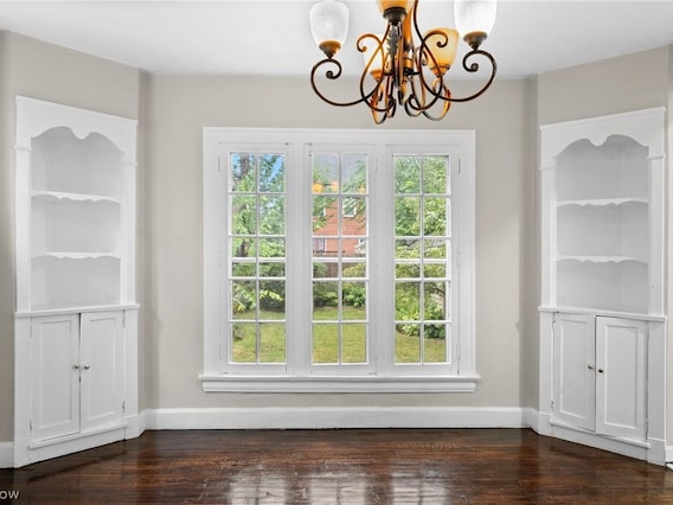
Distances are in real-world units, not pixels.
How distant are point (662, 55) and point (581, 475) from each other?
2707mm

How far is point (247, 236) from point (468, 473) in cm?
219

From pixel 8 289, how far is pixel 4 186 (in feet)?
2.12

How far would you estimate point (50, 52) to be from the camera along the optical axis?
313 centimetres

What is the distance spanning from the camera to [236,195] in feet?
12.1

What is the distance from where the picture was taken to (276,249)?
371cm

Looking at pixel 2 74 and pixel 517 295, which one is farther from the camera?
pixel 517 295

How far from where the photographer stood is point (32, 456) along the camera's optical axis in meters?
3.05

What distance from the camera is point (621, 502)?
2.68 metres

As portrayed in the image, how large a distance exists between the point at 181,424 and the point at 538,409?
2.68 m

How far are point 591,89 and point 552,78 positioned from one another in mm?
283

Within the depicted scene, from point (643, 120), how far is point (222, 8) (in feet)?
9.01

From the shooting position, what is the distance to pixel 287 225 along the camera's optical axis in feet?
12.1

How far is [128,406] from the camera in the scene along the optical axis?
347 cm

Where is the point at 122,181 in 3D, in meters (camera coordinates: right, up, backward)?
(-1.55, 0.51, -3.50)

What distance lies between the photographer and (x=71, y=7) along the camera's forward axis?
8.84ft

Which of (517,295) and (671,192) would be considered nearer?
(671,192)

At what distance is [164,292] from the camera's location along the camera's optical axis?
3677 millimetres

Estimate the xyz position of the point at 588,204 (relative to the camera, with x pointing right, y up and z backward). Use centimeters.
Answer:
(177, 34, -346)

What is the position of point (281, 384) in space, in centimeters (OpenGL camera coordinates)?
(-42, -100, -367)
